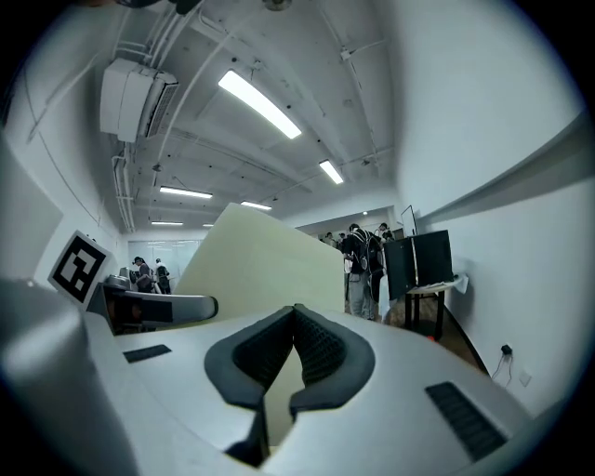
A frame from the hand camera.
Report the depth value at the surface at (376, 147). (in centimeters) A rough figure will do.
Its depth is about 242 centimeters.
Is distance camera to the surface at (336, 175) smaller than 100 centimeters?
no
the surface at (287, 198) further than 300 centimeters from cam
yes
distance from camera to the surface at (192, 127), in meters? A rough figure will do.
Estimated at 1.68 meters.
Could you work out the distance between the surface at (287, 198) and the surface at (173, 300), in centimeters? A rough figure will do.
It's about 578 centimeters.
